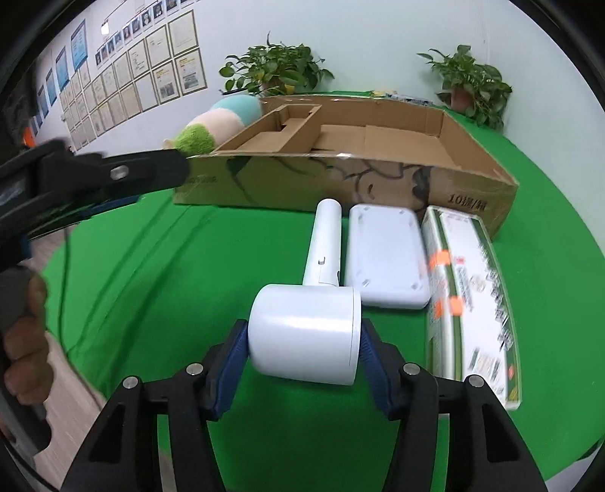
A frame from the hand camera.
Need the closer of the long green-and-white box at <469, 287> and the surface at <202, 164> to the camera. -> long green-and-white box at <469, 287>
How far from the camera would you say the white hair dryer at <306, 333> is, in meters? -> 0.105
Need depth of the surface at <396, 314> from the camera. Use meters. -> 0.168
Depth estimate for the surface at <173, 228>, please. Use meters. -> 0.260
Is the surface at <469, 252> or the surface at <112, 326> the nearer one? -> surface at <469, 252>
